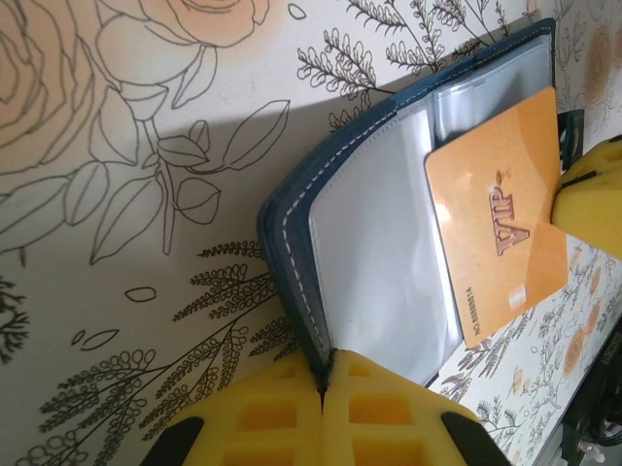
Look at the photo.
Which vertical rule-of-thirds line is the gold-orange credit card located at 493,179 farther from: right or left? left
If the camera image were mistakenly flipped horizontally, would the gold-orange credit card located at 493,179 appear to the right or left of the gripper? left
